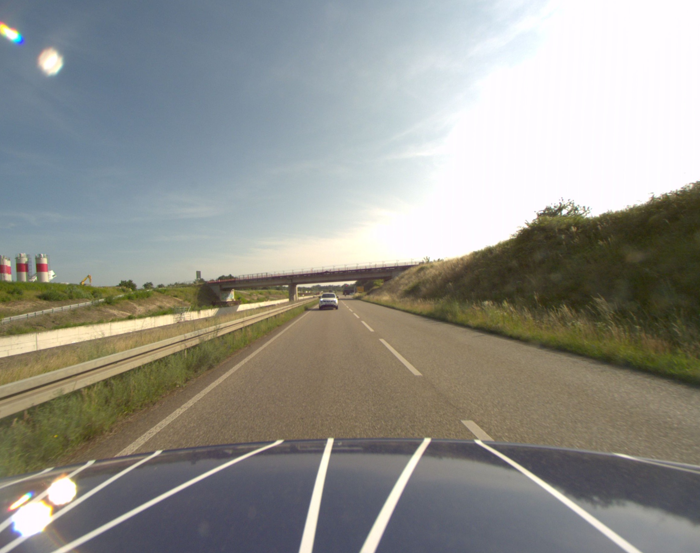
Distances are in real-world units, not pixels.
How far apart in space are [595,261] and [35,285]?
267 ft

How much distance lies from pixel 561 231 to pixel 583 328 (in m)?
12.5

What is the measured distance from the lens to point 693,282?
9030 millimetres

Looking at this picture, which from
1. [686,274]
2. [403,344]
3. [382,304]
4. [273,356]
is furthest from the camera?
[382,304]

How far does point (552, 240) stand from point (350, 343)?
665 inches

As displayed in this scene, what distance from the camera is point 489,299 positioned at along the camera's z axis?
60.2 feet

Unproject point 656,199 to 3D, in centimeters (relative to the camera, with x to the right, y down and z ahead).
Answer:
(1411, -348, 1459)

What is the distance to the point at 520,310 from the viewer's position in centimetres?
1468

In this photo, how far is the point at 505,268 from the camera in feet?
66.4

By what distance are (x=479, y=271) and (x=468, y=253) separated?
834cm

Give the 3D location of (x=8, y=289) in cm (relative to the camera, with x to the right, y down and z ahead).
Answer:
(-5998, 230, 4607)

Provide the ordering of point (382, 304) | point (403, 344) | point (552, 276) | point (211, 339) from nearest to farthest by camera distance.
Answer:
point (211, 339) → point (403, 344) → point (552, 276) → point (382, 304)

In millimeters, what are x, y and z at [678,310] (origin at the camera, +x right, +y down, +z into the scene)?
(9264, 999, 8737)

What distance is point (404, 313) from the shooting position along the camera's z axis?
72.6 ft

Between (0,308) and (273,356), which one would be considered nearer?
(273,356)

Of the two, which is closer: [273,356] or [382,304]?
[273,356]

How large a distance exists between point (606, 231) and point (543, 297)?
5774 millimetres

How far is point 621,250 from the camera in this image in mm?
13761

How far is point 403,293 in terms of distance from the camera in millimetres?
38228

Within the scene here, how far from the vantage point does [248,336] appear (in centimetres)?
927

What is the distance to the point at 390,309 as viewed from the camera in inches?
1077

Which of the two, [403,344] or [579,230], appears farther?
[579,230]

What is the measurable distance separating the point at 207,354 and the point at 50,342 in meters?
38.4
